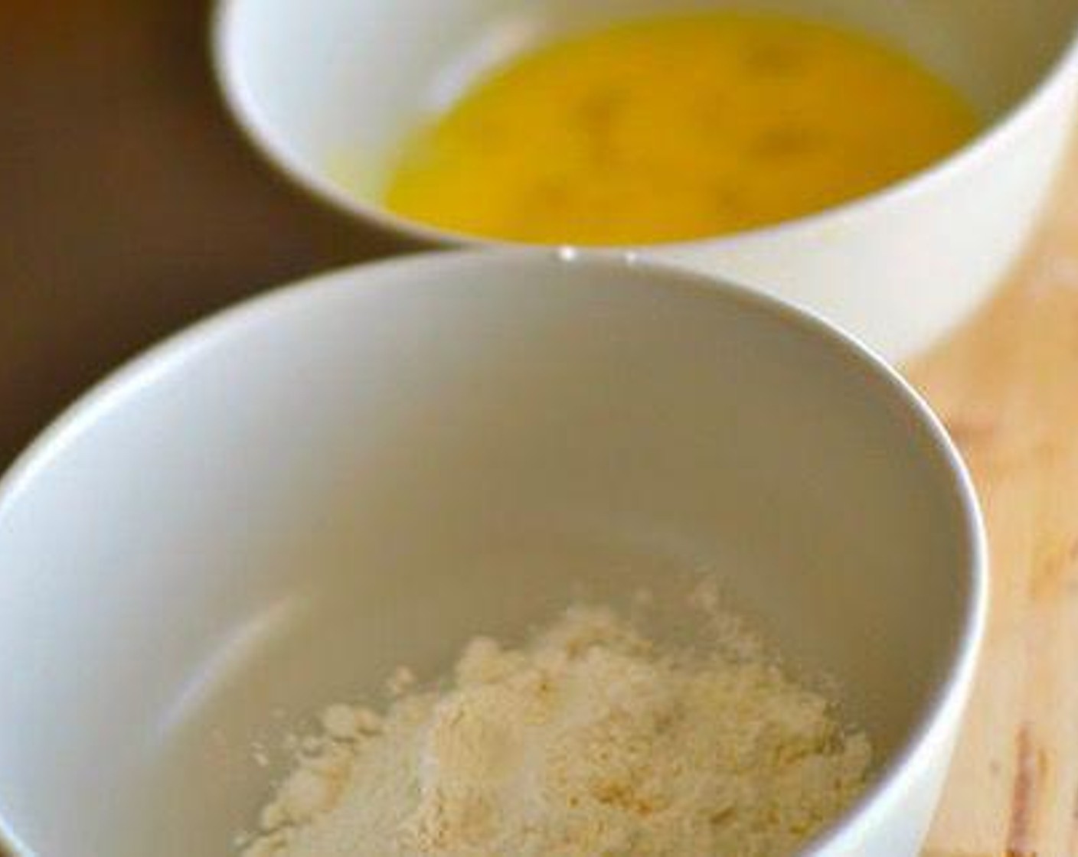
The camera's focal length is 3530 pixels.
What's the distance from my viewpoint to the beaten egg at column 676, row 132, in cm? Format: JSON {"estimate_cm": 57.1}
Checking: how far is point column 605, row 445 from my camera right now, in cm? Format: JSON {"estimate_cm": 49.8}
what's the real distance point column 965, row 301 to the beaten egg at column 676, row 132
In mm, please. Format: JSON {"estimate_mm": 80}
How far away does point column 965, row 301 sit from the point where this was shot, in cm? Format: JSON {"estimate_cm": 50.8}
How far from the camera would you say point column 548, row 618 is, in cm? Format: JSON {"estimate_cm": 49.4}
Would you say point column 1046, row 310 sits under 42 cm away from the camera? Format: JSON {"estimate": false}
